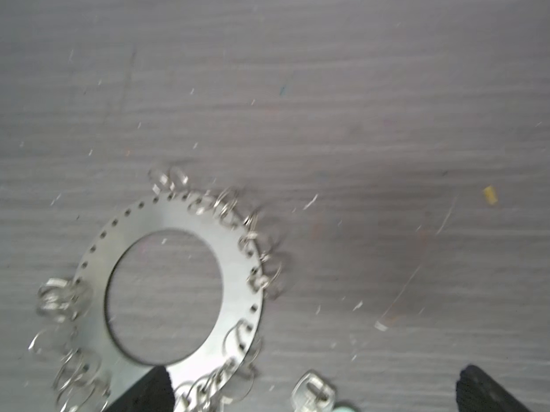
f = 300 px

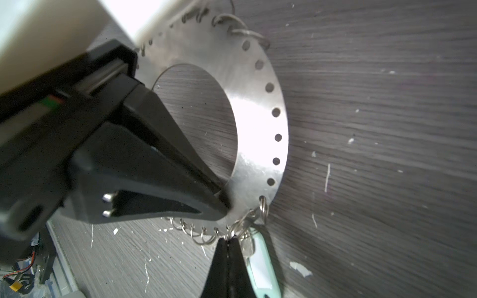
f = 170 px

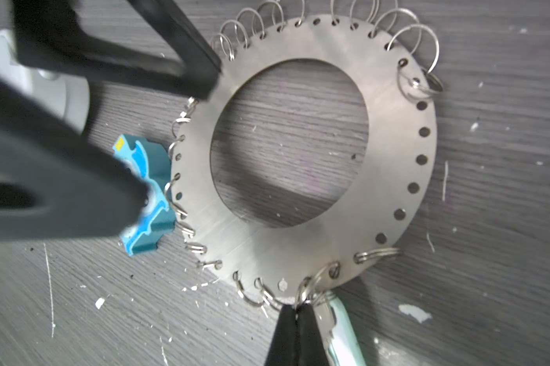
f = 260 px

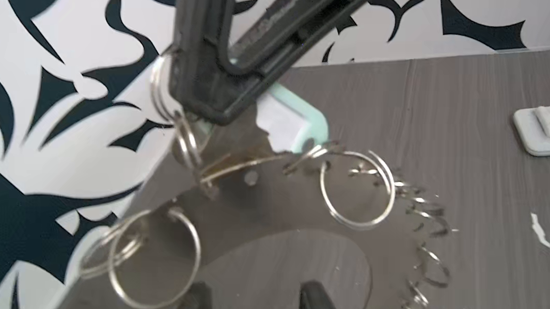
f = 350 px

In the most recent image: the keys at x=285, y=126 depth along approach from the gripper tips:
28 mm
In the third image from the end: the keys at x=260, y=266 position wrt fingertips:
23 mm to the right, 27 mm down, 5 mm forward
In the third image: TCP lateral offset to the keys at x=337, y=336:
19 mm to the right
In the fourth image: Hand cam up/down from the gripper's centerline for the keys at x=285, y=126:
up
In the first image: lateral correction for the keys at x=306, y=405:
5 mm to the left
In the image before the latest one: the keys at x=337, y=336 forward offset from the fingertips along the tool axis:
8 mm
